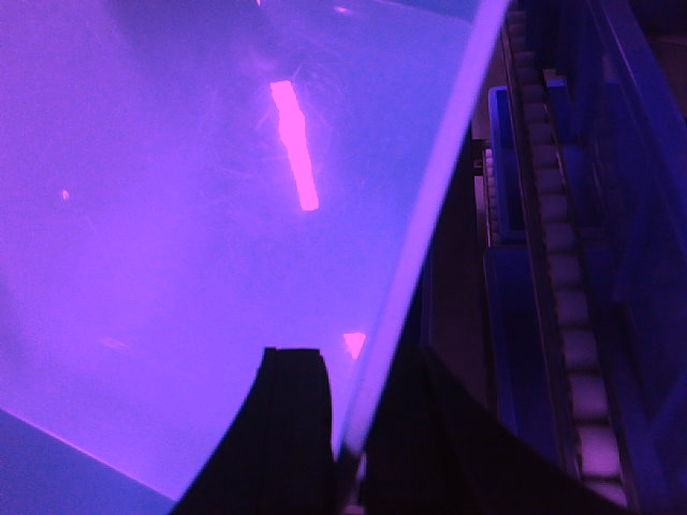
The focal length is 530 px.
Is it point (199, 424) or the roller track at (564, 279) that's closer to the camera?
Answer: Closer: point (199, 424)
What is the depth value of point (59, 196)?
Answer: It's about 0.219 m away.
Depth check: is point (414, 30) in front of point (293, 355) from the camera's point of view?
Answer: no
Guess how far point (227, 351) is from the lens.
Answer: It's about 0.199 m away.
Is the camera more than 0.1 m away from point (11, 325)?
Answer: yes
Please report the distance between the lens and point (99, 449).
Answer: I'd say 0.212 m.
